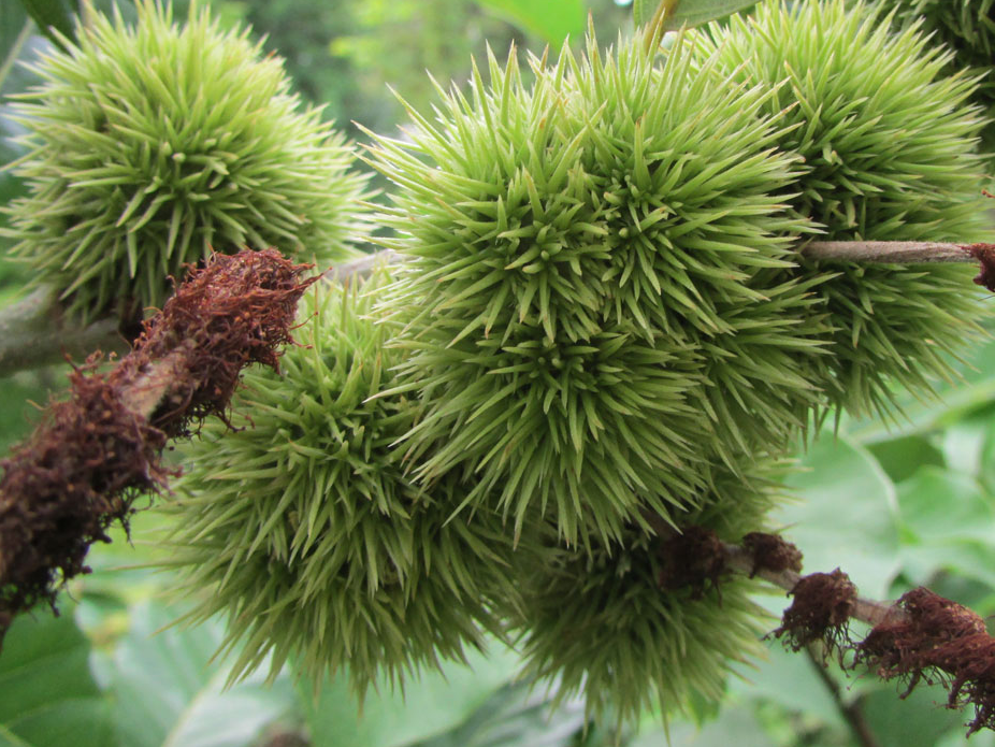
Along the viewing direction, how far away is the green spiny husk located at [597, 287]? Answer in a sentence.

The depth of the green spiny husk located at [597, 287] is 14.4 cm.

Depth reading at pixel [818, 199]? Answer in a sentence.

The depth of pixel [818, 199] is 15.8 cm.

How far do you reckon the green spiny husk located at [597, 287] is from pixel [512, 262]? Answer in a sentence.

The straight-line distance between the green spiny husk located at [597, 287] and pixel [512, 262] is 1.2 cm.

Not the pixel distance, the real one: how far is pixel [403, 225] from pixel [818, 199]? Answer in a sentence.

Pixel [818, 199] lies at a distance from pixel [403, 225] of about 6.0 cm.

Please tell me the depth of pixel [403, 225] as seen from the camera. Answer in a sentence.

Relative to the camera, pixel [403, 225] sits at a depth of 15.2 cm.

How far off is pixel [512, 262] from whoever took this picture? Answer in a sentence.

The depth at pixel [512, 262] is 14.3 cm.

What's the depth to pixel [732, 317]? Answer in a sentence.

In this image, the depth of pixel [732, 317] is roughly 14.8 cm.

